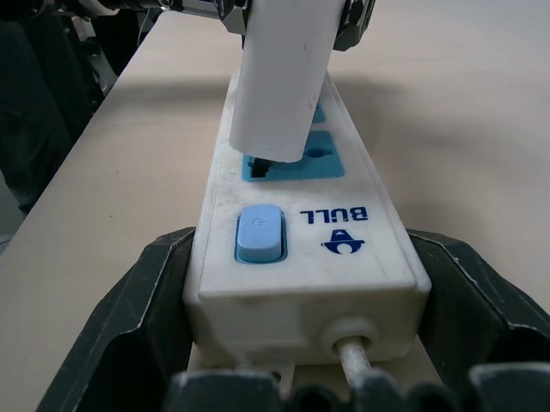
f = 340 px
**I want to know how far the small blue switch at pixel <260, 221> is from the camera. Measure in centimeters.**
about 8.2 centimeters

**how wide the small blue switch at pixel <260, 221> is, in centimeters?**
about 1.0 centimeters

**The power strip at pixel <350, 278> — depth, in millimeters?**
about 72 millimeters

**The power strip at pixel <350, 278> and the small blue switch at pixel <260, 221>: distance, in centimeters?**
about 2.5 centimeters

